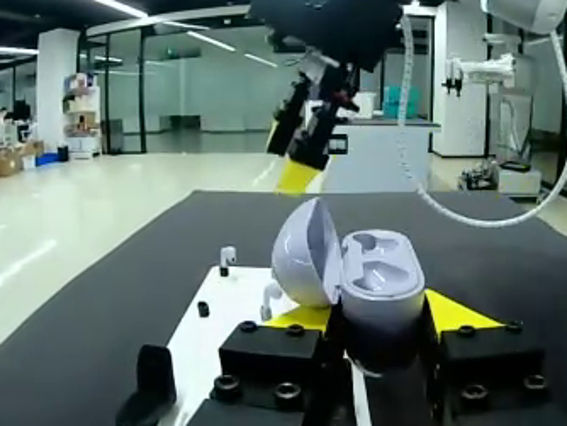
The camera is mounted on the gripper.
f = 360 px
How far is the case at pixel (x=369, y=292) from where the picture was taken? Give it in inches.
The depth is 4.1 in.
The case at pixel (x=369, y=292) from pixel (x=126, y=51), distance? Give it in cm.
Close to 651.8 cm.
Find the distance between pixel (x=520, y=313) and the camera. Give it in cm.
27.8 cm or so.
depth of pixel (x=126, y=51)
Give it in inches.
210.0 in or so.
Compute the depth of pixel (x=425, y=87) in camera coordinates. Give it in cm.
It's roughly 433.0 cm from the lens.
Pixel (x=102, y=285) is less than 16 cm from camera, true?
no
